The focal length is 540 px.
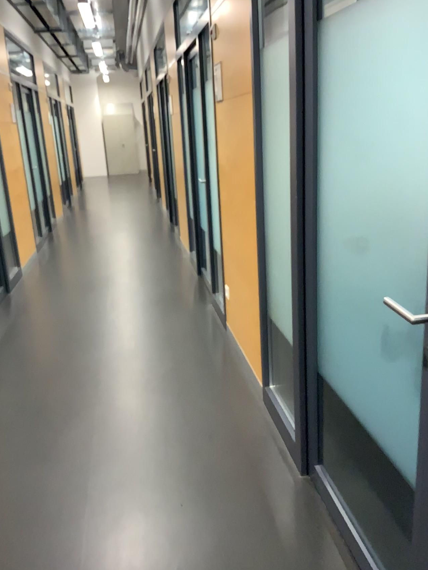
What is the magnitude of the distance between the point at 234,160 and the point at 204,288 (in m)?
1.93

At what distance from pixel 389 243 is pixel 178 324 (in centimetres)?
275

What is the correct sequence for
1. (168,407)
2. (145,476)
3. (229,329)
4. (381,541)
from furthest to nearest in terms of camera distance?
(229,329) → (168,407) → (145,476) → (381,541)

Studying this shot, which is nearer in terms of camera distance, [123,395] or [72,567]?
[72,567]

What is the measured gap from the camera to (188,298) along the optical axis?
180 inches

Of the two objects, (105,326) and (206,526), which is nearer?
(206,526)

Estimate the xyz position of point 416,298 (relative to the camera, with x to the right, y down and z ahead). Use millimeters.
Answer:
(469, 33, 1265)

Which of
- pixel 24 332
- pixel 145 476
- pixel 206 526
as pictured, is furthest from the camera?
pixel 24 332

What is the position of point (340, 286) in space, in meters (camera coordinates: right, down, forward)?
(0.41, 0.00, 1.78)

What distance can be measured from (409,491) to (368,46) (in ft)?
4.60

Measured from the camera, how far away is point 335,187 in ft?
5.70

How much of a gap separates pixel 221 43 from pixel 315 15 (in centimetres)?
151

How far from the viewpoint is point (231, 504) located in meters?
2.13

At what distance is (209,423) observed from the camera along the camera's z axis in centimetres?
271

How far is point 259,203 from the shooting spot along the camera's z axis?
9.12 ft

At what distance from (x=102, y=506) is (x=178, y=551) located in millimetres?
395

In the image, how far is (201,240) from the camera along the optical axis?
4470mm

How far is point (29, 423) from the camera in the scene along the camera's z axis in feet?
9.12

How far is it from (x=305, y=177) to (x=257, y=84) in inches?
30.4

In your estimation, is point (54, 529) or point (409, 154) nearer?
point (409, 154)

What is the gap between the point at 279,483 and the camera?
2.24m

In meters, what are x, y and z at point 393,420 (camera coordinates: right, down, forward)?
(0.48, 0.37, 1.48)

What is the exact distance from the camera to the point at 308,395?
2.29 meters
